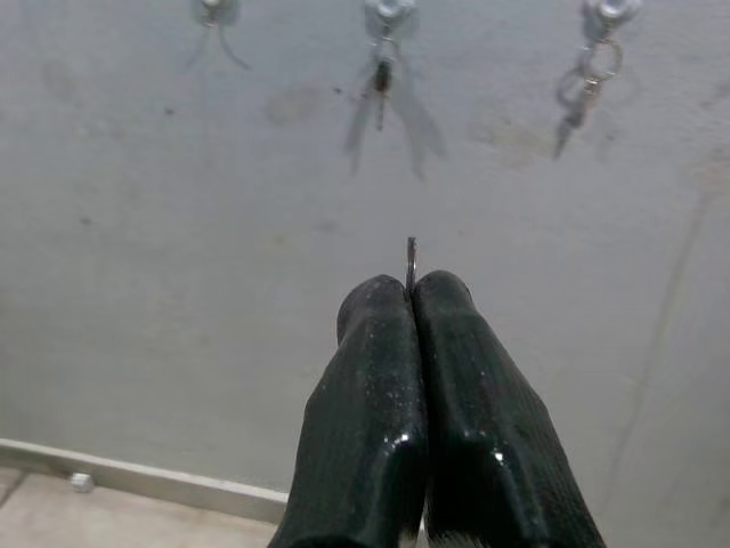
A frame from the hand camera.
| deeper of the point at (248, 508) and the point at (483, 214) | The point at (248, 508) |
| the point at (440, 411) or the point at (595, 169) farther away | The point at (595, 169) |
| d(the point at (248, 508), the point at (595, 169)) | 89.9 cm |
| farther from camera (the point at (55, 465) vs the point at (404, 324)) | The point at (55, 465) |
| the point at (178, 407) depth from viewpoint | 88.6 cm |
